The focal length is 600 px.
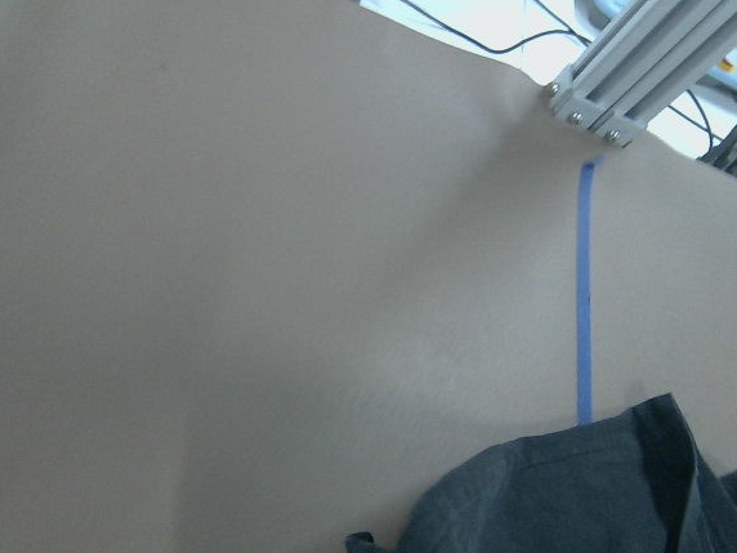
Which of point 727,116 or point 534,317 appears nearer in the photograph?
point 534,317

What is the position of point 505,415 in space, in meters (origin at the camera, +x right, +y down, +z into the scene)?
(0.071, 0.072, 0.310)

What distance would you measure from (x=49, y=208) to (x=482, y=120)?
26.9 centimetres

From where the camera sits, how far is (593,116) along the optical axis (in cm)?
41.8

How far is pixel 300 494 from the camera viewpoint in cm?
25.8

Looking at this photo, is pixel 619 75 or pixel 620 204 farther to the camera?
pixel 620 204

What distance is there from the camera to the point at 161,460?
0.244m

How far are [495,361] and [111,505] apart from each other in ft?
0.648

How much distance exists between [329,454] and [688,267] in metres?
0.293

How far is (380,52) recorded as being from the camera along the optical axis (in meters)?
0.399

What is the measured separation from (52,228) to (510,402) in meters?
0.239

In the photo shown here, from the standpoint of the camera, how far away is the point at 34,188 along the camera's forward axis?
27.4 centimetres

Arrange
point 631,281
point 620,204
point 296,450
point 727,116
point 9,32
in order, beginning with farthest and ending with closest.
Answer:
point 727,116
point 620,204
point 631,281
point 9,32
point 296,450

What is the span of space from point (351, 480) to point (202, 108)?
0.688 ft

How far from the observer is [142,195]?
0.960 ft

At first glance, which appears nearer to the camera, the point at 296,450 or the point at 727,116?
the point at 296,450

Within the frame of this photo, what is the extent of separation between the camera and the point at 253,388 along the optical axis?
271 mm

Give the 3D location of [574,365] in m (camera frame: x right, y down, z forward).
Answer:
(0.117, 0.051, 0.342)

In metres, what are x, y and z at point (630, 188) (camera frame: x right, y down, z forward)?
(0.186, -0.062, 0.429)

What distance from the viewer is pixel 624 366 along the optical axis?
35.6 centimetres

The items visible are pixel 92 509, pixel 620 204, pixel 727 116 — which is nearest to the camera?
pixel 92 509

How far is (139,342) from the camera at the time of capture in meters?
0.261

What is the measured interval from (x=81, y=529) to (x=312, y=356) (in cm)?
11.9
